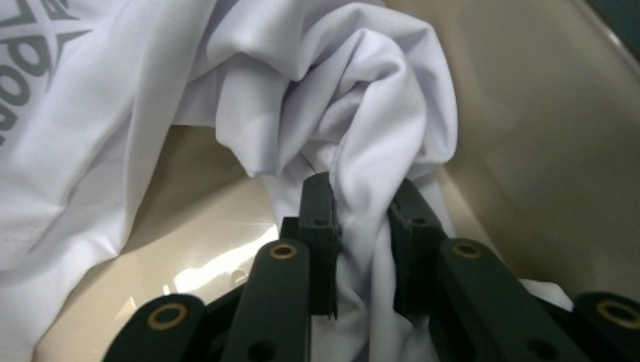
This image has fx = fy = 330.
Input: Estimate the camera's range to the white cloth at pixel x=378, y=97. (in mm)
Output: 79mm
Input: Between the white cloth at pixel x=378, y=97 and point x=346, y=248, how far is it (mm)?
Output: 39mm
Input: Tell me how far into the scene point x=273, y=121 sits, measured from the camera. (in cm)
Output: 7.9cm
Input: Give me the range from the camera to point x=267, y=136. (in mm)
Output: 79mm
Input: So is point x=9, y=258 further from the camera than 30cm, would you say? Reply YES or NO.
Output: NO
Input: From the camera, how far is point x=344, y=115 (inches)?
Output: 3.5in
